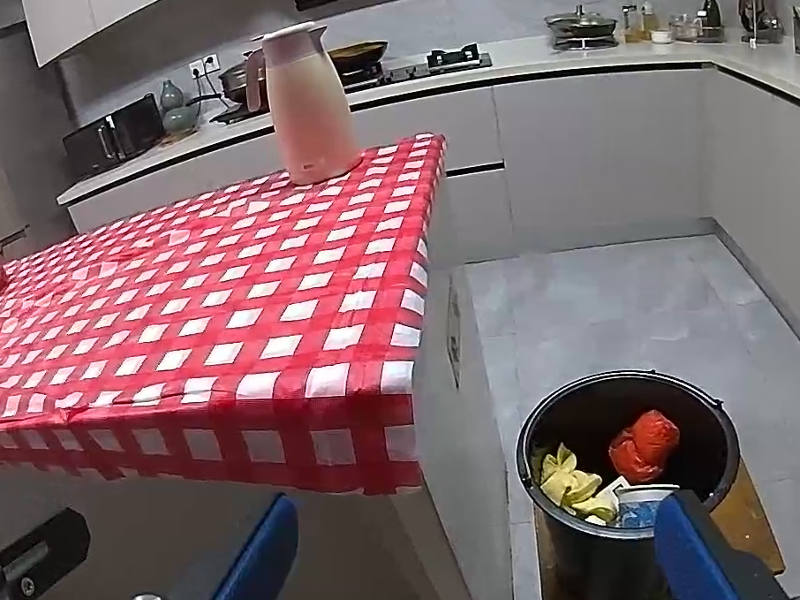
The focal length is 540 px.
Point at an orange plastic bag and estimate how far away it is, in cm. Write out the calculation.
Location: (642, 450)
Opposite edges: (619, 474), (671, 422)
Size in the image = √((671 − 619)² + (474 − 422)²) = 74 px
Physical size ≈ 9.1 cm
Depth = focal length × physical size / size in the image = 540 × 9.1 / 74 = 66.4 cm
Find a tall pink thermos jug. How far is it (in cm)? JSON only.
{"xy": [308, 102], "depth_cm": 74.5}
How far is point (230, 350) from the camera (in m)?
0.467
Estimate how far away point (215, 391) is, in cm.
41.6
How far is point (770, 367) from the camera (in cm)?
151.9
